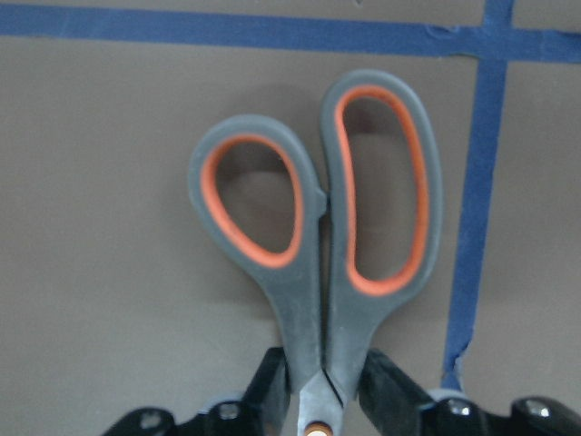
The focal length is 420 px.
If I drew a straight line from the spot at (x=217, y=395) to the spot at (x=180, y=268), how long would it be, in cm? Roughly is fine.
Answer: 5 centimeters
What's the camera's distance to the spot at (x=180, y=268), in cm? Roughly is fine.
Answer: 15 centimeters
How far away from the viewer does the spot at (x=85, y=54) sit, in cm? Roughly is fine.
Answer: 14 centimeters
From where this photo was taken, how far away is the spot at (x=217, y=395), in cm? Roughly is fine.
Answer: 16 centimeters
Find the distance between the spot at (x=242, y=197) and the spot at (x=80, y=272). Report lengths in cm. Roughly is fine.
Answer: 7 centimeters
